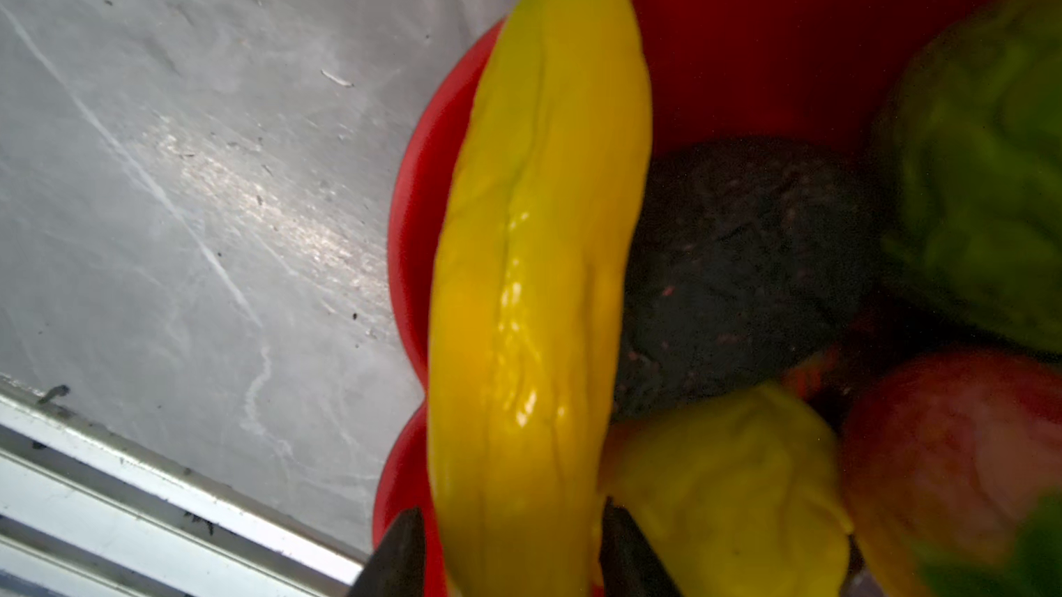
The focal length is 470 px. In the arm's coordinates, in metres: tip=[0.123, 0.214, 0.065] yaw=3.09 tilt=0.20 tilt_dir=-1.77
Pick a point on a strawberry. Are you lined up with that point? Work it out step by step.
Strawberry: pixel (968, 455)
Where the gripper would land: (496, 378)
Error right in the picture ≈ 0.082 m
Error up in the picture ≈ 0.021 m, ignoring height (the point only appears below the landing spot because of the viewpoint)
Picture right, in the arm's axes = (cos(yaw), sin(yaw)) = (cos(3.09), sin(3.09)) = (-0.999, 0.052)
Picture up, in the arm's axes = (-sin(yaw), cos(yaw)) = (-0.052, -0.999)
Move = error right × picture right + error up × picture up = 0.082 × (-0.999, 0.052) + 0.021 × (-0.052, -0.999) = (-0.083, -0.017) m
Goal = tip + move = (0.123, 0.214) + (-0.083, -0.017) = (0.040, 0.197) m
Distance to move = √((-0.083)² + (-0.017)²) = 0.085 m
Lined up (within 0.02 m)? 0.085 ≥ 0.02, so no
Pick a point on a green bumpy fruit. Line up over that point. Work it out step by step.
Green bumpy fruit: pixel (1027, 164)
Where the gripper would land: (496, 378)
Error right in the picture ≈ 0.097 m
Error up in the picture ≈ 0.067 m
Picture right, in the arm's axes = (cos(yaw), sin(yaw)) = (cos(3.09), sin(3.09)) = (-0.999, 0.052)
Picture up, in the arm's axes = (-sin(yaw), cos(yaw)) = (-0.052, -0.999)
Move = error right × picture right + error up × picture up = 0.097 × (-0.999, 0.052) + 0.067 × (-0.052, -0.999) = (-0.100, -0.062) m
Goal = tip + move = (0.123, 0.214) + (-0.100, -0.062) = (0.023, 0.152) m
Distance to move = √((-0.100)² + (-0.062)²) = 0.118 m
Lined up already (within 0.02 m)? 0.118 ≥ 0.02, so no
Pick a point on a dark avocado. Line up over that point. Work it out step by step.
Dark avocado: pixel (745, 267)
Where the gripper would land: (496, 378)
Error right in the picture ≈ 0.049 m
Error up in the picture ≈ 0.049 m
Picture right, in the arm's axes = (cos(yaw), sin(yaw)) = (cos(3.09), sin(3.09)) = (-0.999, 0.052)
Picture up, in the arm's axes = (-sin(yaw), cos(yaw)) = (-0.052, -0.999)
Move = error right × picture right + error up × picture up = 0.049 × (-0.999, 0.052) + 0.049 × (-0.052, -0.999) = (-0.051, -0.046) m
Goal = tip + move = (0.123, 0.214) + (-0.051, -0.046) = (0.072, 0.168) m
Distance to move = √((-0.051)² + (-0.046)²) = 0.069 m
Lined up already (within 0.02 m)? 0.069 ≥ 0.02, so no
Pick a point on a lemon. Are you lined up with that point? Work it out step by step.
Lemon: pixel (731, 513)
Where the gripper would land: (496, 378)
Error right in the picture ≈ 0.049 m
Error up in the picture ≈ 0.000 m
Picture right, in the arm's axes = (cos(yaw), sin(yaw)) = (cos(3.09), sin(3.09)) = (-0.999, 0.052)
Picture up, in the arm's axes = (-sin(yaw), cos(yaw)) = (-0.052, -0.999)
Move = error right × picture right + error up × picture up = 0.049 × (-0.999, 0.052) + 0.000 × (-0.052, -0.999) = (-0.049, 0.003) m
Goal = tip + move = (0.123, 0.214) + (-0.049, 0.003) = (0.074, 0.217) m
Distance to move = √((-0.049)² + 0.003²) = 0.049 m
Lined up (within 0.02 m)? 0.049 ≥ 0.02, so no
